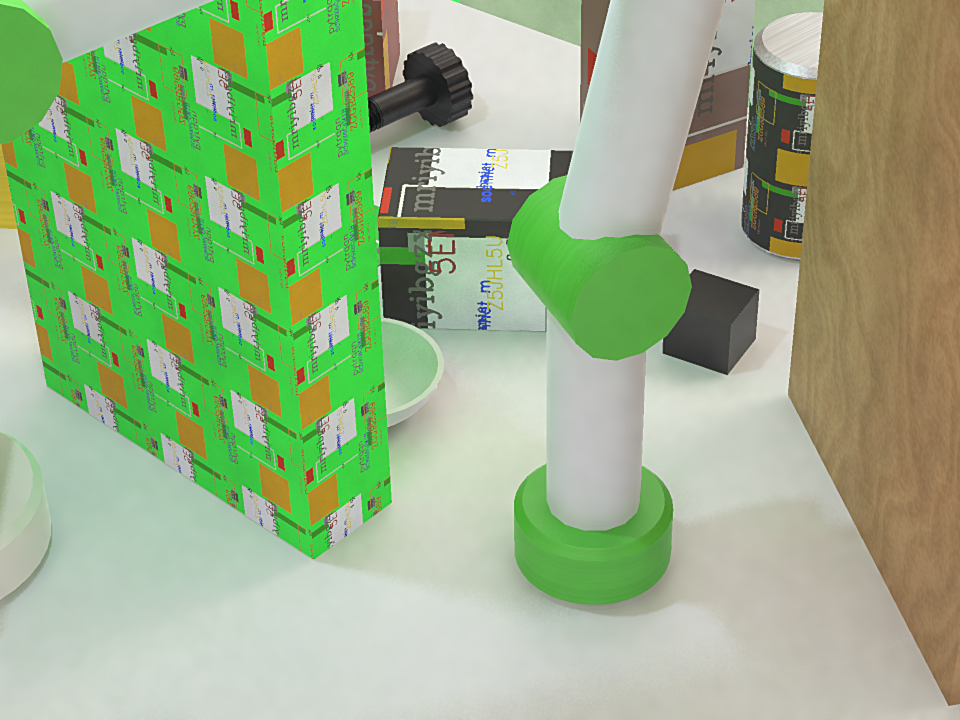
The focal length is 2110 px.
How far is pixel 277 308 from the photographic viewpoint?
2.934 ft

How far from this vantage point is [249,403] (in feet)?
3.11

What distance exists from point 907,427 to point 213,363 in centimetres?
30.9

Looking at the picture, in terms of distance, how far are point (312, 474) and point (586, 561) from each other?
12.9 centimetres

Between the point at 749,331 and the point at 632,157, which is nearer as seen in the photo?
the point at 632,157

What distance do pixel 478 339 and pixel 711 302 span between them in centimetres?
12.5

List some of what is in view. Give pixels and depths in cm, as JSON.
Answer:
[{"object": "block", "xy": [714, 323], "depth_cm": 106.5}]

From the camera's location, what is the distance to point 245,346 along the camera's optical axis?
3.043 feet

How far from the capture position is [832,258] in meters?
0.97

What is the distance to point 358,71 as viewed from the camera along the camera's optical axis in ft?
2.81

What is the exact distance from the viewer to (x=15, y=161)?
0.99 metres

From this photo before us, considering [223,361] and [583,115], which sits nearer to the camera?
[583,115]

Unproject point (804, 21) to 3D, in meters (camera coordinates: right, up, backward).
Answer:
(0.172, 0.180, -1.119)

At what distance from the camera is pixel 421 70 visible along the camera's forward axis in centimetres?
125.7

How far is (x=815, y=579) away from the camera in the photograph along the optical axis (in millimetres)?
962

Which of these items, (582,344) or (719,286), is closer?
(582,344)

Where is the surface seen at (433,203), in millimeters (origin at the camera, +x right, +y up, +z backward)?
(-24, 80, -1081)

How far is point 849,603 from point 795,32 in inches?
12.77
